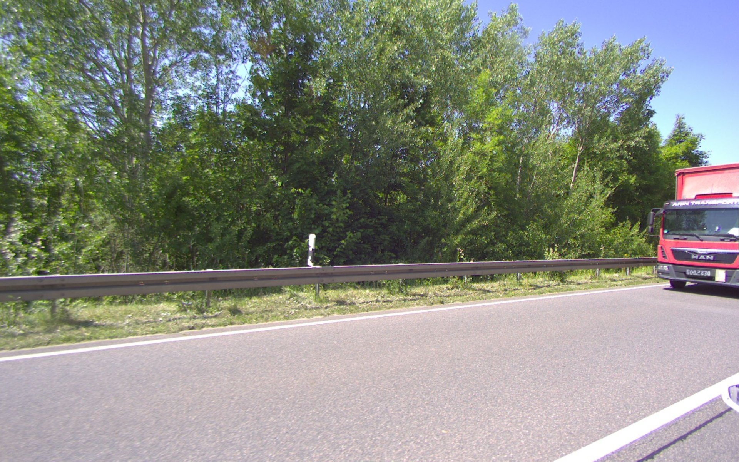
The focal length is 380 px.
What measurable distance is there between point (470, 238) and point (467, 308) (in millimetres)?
5961

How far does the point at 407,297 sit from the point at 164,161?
634cm

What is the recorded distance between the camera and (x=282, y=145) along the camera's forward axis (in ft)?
45.7

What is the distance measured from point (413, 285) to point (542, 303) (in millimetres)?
2873

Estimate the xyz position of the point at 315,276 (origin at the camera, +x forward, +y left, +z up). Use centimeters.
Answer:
(691, 103, -75)

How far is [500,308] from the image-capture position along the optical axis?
7.23 metres

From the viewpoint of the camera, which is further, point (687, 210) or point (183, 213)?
point (687, 210)

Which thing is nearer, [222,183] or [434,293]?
[434,293]

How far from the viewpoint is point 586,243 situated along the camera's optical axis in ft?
57.6

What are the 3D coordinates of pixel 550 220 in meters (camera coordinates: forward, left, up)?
(16.63, -7.81, 0.58)

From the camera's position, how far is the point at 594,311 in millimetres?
7350

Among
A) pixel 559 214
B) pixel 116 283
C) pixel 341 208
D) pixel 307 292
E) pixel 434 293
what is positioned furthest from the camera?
pixel 559 214

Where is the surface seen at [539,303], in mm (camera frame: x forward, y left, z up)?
(7763, -3433, -1382)

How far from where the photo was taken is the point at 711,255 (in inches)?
425

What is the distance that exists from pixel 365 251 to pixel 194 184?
5.22 meters

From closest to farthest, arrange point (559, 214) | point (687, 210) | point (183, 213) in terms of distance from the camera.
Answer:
1. point (183, 213)
2. point (687, 210)
3. point (559, 214)

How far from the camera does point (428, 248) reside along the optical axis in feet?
42.4

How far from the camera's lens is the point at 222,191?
9648 mm

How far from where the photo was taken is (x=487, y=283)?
10.0 meters

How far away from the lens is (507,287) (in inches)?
373

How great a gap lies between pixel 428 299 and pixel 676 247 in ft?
29.4

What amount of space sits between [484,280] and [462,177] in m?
3.60
